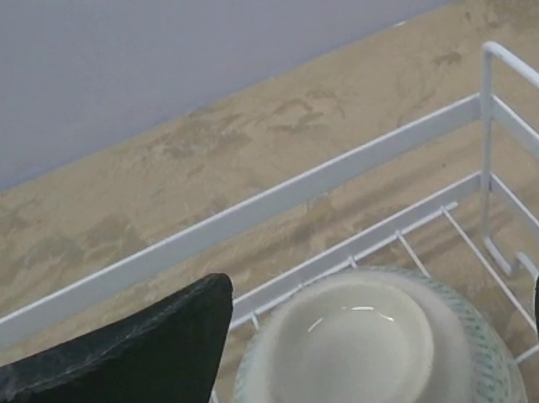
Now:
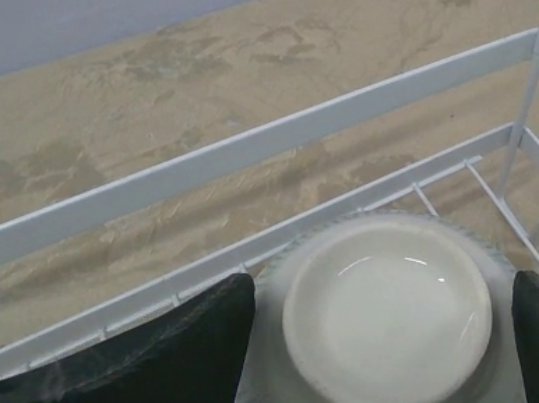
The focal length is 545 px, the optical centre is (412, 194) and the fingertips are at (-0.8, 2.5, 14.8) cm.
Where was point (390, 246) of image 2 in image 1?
[353, 300]
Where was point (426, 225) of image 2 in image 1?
[386, 279]
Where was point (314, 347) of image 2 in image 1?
[289, 387]
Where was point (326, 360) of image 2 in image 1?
[297, 396]
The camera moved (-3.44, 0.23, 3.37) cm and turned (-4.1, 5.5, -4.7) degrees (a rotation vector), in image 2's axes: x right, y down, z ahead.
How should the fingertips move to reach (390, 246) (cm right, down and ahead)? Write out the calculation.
Match in image 1: (353, 300)
Lens distortion: small
With the camera's turn undone = (353, 300) rotated by (4.1, -5.5, 4.7) degrees = (293, 254)
Shift in x = 293 - 390 = -97 px
Pixels from centre = 293 - 412 = -119 px
Depth = (focal length * move right - pixels from centre * move ahead) / shift = (545 * (-3.44) - (-119) * 3.37) / (-97) = (-1874.8 - (-401.03)) / (-97) = -1473.77 / (-97) = 15.2 cm
Right of the camera = (x - centre x) * depth / focal length = (390 - 412) * 15.2 / 545 = -0.6 cm
Down from the camera = (y - centre y) * depth / focal length = (246 - 194) * 15.2 / 545 = 1.5 cm
From the fingertips = (right, down, depth) - fingertips = (-0.6, 1.5, 15.2) - (-0.8, 2.5, 14.8) = (0.2, -1.0, 0.4) cm
Between the fingers? maybe
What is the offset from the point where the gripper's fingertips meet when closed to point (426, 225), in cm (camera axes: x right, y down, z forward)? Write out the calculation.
Match in image 1: (386, 279)
Lens distortion: small
With the camera's turn undone = (386, 279) rotated by (4.1, -5.5, 4.7) degrees = (328, 236)
Shift in x = 328 - 426 = -98 px
Pixels from centre = 328 - 412 = -84 px
Depth = (focal length * move right - pixels from centre * move ahead) / shift = (545 * (-3.44) - (-84) * 3.37) / (-98) = (-1874.8 - (-283.08)) / (-98) = -1591.72 / (-98) = 16.2 cm
Right of the camera = (x - centre x) * depth / focal length = (426 - 412) * 16.2 / 545 = 0.4 cm
Down from the camera = (y - centre y) * depth / focal length = (225 - 194) * 16.2 / 545 = 0.9 cm
From the fingertips = (right, down, depth) - fingertips = (0.4, 0.9, 16.2) - (-0.8, 2.5, 14.8) = (1.2, -1.6, 1.4) cm
Between the fingers? no
